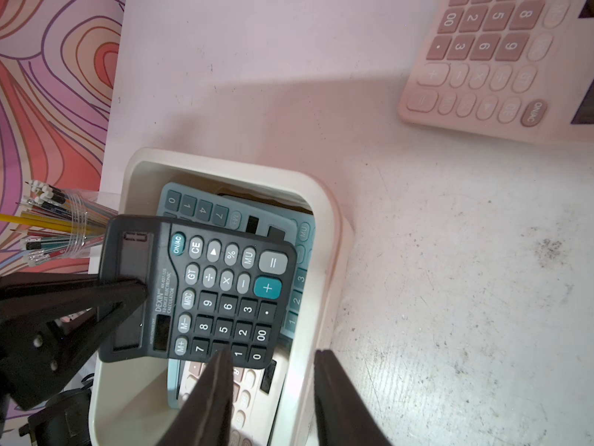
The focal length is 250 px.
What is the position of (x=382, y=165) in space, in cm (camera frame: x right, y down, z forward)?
(8.7, -5.6, 26.4)

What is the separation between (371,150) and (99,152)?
0.627 meters

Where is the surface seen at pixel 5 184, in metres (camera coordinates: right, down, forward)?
(-0.563, -0.069, 0.435)

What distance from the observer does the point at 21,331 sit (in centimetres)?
13.6

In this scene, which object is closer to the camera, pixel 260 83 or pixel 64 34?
pixel 260 83

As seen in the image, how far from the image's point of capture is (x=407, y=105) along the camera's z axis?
242mm

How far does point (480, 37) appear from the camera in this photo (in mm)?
215

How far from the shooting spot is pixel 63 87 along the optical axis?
18.96 inches

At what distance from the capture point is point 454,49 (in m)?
0.224

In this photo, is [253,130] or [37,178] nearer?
[253,130]

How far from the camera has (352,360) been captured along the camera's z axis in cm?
27.2

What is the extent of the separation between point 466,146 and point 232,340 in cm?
25.8

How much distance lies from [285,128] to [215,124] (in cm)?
12.7

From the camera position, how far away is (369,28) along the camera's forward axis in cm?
27.6

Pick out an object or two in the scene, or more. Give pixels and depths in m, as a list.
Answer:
- pink calculator [511,69]: 0.202 m
- box [331,231]: 0.136 m

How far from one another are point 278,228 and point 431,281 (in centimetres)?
15.1

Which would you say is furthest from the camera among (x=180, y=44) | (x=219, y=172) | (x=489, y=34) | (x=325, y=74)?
(x=180, y=44)

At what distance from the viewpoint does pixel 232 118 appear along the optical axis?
1.182 feet
